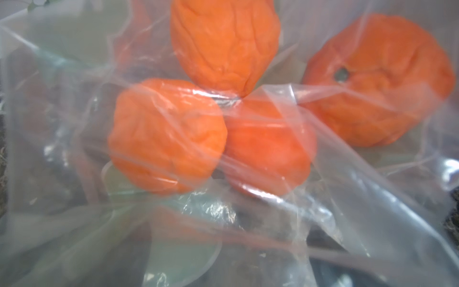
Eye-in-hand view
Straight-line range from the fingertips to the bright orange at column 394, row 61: 0.128 meters.
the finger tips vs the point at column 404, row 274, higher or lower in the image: Higher.
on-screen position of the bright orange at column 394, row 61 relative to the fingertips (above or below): Above.
